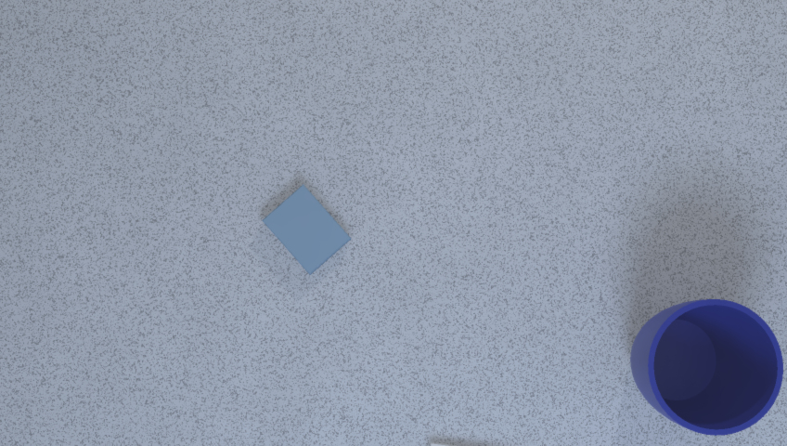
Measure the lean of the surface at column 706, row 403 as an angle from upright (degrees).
10
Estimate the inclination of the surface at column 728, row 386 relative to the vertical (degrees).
9
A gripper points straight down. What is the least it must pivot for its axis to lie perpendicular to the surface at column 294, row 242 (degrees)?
0
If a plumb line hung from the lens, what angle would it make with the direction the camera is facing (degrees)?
4
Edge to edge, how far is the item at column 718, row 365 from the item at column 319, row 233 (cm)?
22.9
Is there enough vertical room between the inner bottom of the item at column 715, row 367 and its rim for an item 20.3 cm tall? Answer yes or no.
no
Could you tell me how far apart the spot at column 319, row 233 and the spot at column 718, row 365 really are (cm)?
32.4
